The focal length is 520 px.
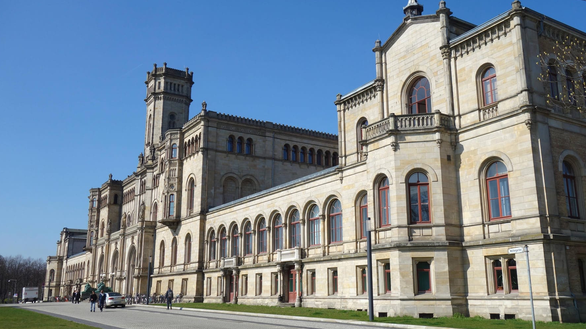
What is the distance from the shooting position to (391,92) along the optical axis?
1311 inches

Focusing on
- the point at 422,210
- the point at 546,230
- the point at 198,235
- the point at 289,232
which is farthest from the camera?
the point at 198,235

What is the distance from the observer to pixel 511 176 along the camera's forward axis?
25385 millimetres

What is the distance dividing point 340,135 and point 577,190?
1678 centimetres

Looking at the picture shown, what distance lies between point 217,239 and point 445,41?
31.3 metres

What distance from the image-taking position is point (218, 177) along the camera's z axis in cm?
5623

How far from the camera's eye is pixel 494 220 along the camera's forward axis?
26.1 meters

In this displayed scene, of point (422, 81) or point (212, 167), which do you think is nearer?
point (422, 81)

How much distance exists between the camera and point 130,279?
73.1 metres

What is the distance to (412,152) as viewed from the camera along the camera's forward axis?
28.3m

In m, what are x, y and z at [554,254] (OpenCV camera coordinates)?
(11.87, 4.08, 23.26)

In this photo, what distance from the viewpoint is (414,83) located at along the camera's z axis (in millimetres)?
32160

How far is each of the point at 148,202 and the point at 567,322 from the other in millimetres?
58876

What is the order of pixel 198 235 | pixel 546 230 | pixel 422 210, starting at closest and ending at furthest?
pixel 546 230 < pixel 422 210 < pixel 198 235

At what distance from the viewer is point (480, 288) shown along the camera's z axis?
85.3 feet

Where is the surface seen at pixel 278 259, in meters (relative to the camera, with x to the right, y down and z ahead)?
(-1.17, 7.59, 41.19)

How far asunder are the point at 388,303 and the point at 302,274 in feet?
39.4

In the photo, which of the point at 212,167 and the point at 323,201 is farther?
the point at 212,167

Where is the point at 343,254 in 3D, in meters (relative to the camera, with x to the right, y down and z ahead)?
(3.34, 5.94, 34.06)

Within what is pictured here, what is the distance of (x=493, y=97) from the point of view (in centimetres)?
2755

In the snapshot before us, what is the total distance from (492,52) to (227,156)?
34958 mm

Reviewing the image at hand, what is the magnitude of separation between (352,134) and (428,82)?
775cm

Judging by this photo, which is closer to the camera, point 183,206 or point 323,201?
point 323,201
